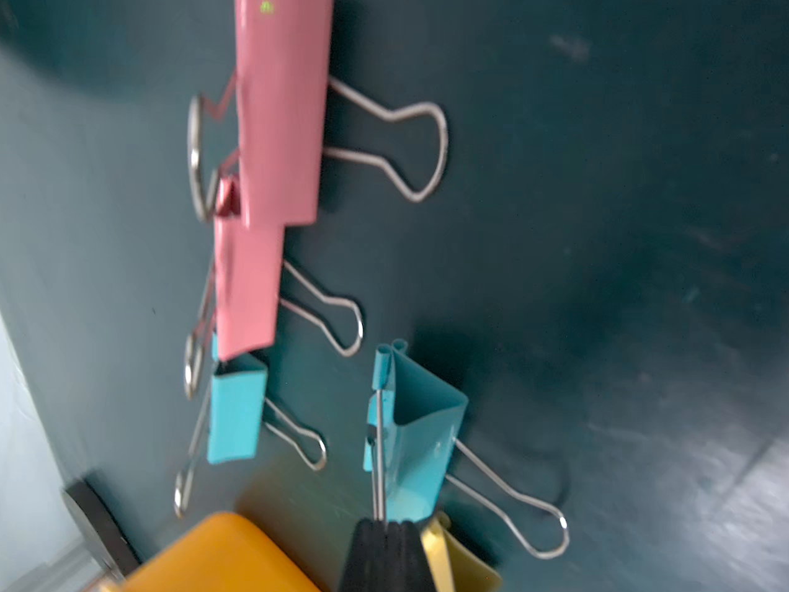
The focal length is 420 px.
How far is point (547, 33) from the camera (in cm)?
7.5
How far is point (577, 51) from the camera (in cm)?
7.4
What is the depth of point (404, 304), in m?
0.12
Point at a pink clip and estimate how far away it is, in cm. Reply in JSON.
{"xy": [283, 8], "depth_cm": 9.2}
